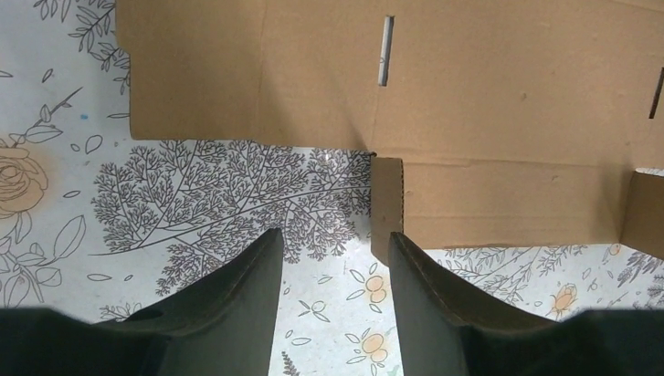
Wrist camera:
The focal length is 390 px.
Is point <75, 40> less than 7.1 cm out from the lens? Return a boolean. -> False
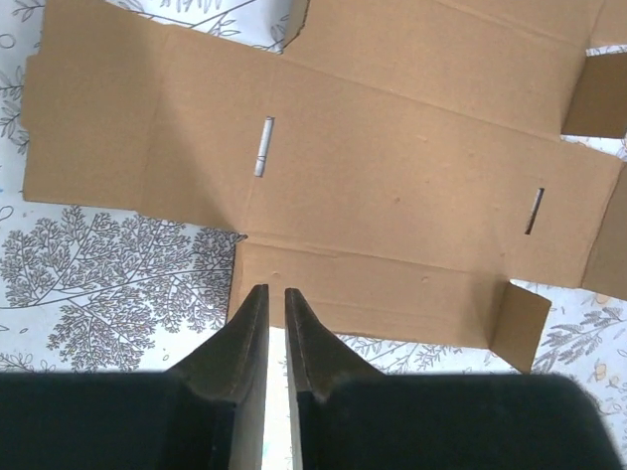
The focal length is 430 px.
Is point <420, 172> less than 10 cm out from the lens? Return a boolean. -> False
